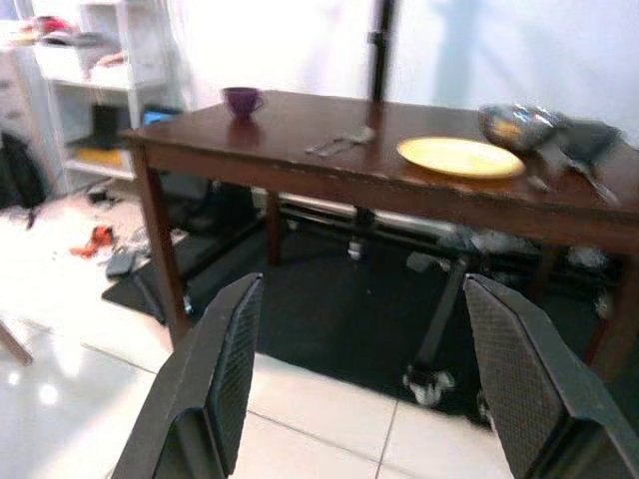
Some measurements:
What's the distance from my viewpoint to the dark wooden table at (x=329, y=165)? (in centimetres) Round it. 66 centimetres
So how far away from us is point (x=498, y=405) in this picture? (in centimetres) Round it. 9 centimetres
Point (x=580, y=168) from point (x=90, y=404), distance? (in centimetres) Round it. 114 centimetres
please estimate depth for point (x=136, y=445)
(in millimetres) 64 millimetres
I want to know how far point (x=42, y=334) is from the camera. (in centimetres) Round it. 116 centimetres
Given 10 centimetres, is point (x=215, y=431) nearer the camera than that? Yes
